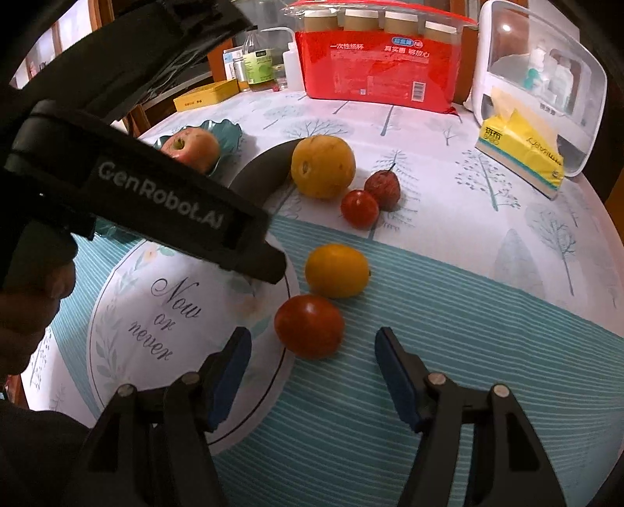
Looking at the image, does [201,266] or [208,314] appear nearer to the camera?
[208,314]

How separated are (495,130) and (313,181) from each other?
0.266 m

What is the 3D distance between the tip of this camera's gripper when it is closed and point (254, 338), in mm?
37

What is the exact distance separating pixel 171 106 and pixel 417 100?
1.466 m

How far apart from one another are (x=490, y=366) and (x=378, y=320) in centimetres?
8.1

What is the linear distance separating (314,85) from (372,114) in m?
0.138

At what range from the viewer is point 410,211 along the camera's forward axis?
0.183 m

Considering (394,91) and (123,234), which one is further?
(394,91)

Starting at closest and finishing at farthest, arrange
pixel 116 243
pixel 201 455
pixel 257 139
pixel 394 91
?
pixel 201 455 < pixel 116 243 < pixel 257 139 < pixel 394 91

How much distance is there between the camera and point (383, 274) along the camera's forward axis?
0.152m

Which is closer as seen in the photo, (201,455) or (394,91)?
(201,455)

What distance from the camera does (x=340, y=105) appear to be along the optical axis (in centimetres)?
34.7

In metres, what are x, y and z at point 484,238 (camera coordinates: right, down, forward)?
(0.144, -0.026, 0.161)

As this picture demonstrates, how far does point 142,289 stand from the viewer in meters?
0.164

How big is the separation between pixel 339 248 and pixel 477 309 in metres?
0.102

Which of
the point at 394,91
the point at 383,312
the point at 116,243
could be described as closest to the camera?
the point at 383,312

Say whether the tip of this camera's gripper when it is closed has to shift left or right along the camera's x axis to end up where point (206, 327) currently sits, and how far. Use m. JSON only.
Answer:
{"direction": "left", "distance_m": 0.071}

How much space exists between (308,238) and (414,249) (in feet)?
0.257

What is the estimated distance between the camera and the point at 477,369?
0.356 feet

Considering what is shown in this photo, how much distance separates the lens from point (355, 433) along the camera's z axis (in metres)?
0.100

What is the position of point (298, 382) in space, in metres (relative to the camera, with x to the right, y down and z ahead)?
(-0.008, 0.062, 0.119)

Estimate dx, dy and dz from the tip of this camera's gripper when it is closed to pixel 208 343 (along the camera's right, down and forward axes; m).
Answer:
(-0.067, 0.011, 0.006)

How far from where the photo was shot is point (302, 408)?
0.111 m

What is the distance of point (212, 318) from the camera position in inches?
5.70

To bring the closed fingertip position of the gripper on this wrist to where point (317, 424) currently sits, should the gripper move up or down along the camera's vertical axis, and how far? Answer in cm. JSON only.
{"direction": "down", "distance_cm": 4.5}

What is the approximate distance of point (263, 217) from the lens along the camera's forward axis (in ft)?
0.225

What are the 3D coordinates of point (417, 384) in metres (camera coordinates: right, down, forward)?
(0.036, 0.040, 0.069)
